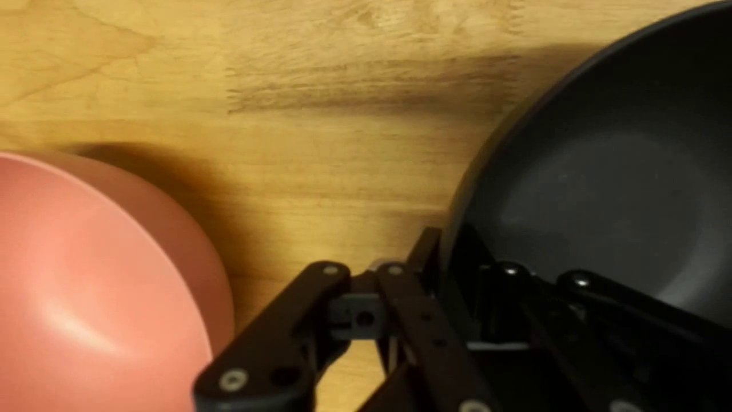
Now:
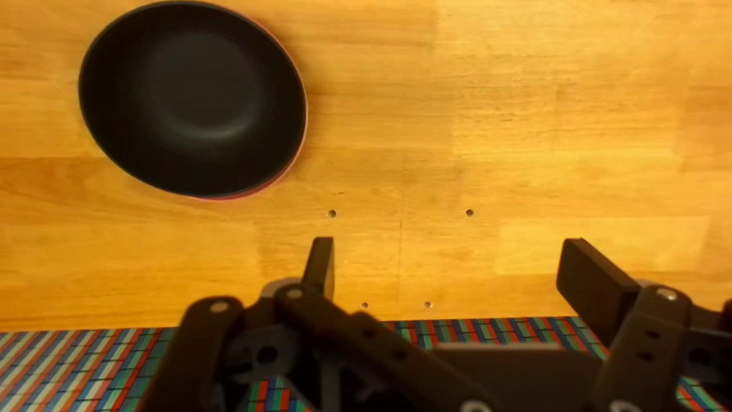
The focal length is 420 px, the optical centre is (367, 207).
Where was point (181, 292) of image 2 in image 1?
out of view
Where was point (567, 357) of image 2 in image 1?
on the gripper
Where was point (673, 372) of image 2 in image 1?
on the gripper
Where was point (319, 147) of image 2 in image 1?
hidden
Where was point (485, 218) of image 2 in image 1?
out of view
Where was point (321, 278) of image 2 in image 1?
on the gripper
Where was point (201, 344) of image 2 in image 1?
on the gripper
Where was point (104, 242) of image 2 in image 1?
out of view
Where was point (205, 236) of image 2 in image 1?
out of view
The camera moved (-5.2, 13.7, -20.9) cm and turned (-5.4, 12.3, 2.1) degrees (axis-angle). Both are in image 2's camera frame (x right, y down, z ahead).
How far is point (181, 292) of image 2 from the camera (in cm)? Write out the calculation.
In image 1: out of view, so can't triangulate
Depth by eye: about 50.6 cm
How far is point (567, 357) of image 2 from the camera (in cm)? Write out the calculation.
In image 1: it moves with the camera, so can't triangulate
Depth by eye: about 9.3 cm
